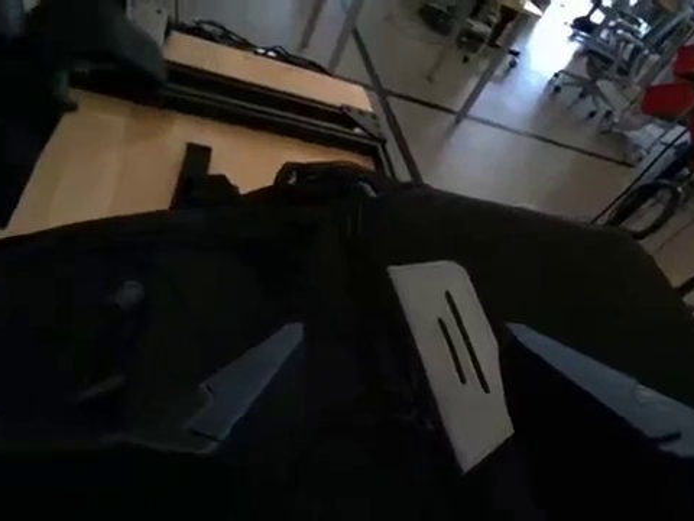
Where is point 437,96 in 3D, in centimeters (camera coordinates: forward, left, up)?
(290.6, -56.1, 101.8)

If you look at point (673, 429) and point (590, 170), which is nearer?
point (673, 429)

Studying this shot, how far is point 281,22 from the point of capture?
2681 mm

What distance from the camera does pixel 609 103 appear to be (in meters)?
3.59

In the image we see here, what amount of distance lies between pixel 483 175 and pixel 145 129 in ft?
7.39

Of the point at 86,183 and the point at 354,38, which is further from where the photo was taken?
the point at 354,38

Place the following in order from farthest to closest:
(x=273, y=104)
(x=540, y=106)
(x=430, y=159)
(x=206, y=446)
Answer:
(x=540, y=106) > (x=430, y=159) > (x=273, y=104) > (x=206, y=446)

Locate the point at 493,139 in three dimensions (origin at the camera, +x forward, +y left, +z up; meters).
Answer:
(2.839, -0.892, 0.733)

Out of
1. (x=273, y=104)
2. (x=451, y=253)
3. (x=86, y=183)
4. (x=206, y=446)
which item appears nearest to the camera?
(x=206, y=446)

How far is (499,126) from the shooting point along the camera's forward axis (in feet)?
9.79

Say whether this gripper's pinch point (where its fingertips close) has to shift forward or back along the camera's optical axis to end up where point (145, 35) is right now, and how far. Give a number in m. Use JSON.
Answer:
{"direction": "forward", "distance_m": 0.144}

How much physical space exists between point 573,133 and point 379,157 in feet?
10.91

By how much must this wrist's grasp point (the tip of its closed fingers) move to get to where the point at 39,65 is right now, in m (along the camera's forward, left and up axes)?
(0.126, 0.166, 0.116)

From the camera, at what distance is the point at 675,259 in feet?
7.58

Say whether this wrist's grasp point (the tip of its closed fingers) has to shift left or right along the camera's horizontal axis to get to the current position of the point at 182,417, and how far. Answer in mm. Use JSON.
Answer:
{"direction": "left", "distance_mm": 35}

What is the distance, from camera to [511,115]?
10.403 ft

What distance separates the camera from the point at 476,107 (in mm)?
3030

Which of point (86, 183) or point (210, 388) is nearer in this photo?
point (210, 388)

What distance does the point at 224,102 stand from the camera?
565 mm

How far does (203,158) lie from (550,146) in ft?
10.10

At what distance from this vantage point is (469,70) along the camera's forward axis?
11.088 ft

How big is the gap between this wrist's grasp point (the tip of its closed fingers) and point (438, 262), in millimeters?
127

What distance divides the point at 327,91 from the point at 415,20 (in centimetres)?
334.2

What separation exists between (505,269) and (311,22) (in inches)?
113.86

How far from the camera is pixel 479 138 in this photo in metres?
2.78

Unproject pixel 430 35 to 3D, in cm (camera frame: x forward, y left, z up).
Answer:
(352.3, -62.7, 169.3)

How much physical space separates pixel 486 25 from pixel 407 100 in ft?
4.28
